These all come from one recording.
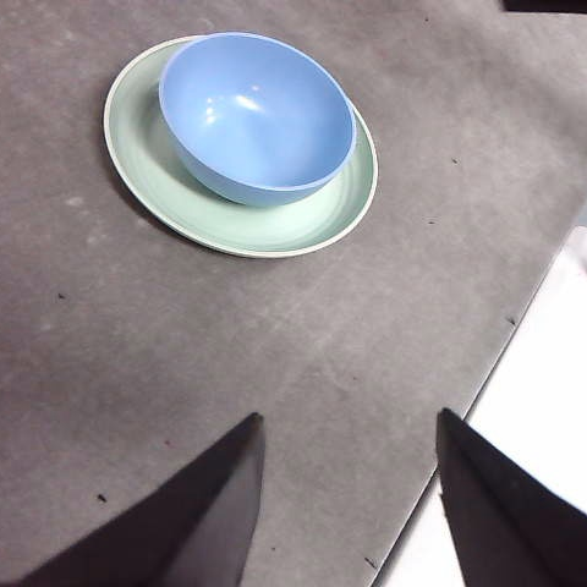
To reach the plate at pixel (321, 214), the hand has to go left.
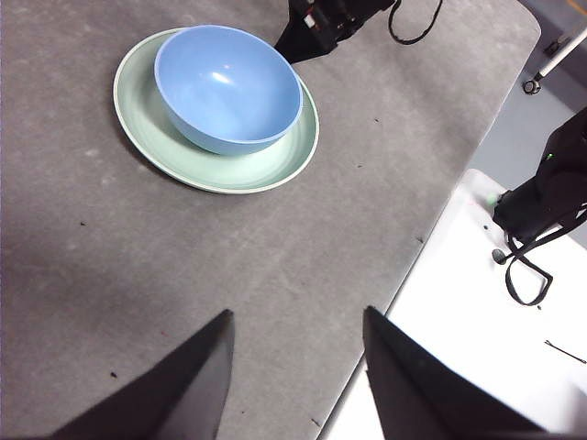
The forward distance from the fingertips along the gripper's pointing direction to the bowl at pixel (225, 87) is 35.7 cm.
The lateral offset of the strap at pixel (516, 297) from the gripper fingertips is 23.8 cm to the right.
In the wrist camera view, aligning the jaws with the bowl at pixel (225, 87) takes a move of 8.0 cm to the left and 4.9 cm up.
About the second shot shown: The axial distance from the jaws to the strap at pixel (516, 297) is 30.0 cm.
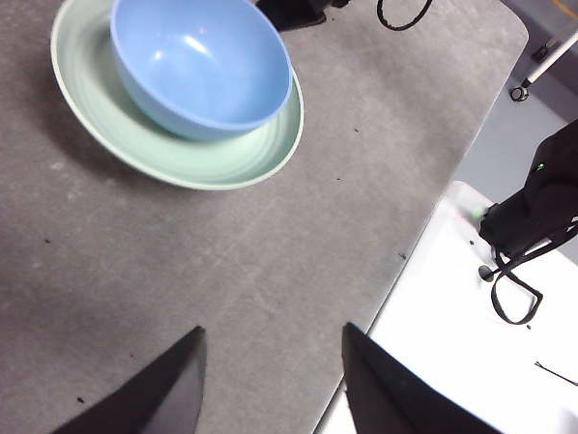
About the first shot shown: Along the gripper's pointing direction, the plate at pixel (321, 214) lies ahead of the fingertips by 31.4 cm.
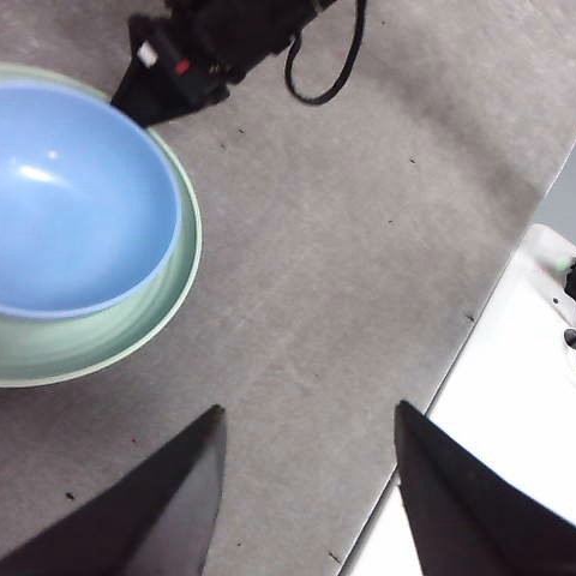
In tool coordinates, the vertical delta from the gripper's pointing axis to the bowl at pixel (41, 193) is 1.1 cm up.
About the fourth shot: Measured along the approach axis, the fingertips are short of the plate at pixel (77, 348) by 16.1 cm.
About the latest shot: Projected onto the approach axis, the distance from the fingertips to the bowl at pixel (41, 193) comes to 21.5 cm.
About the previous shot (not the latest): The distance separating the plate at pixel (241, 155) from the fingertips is 32.1 cm.
